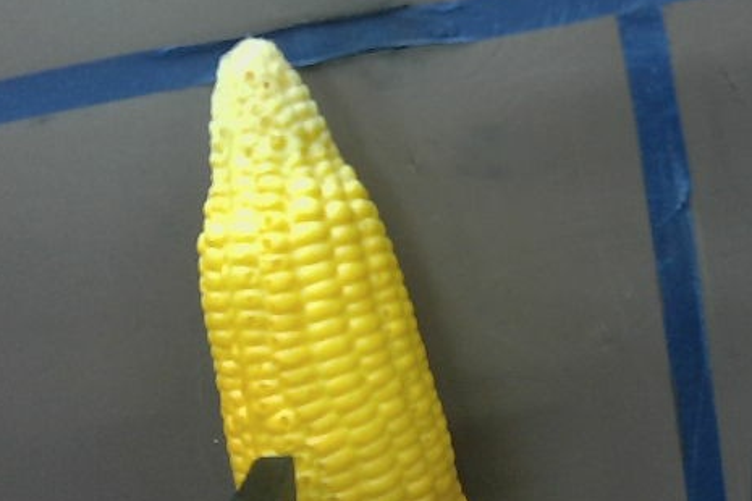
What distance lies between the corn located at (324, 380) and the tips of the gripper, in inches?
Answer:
1.8 inches in a straight line.
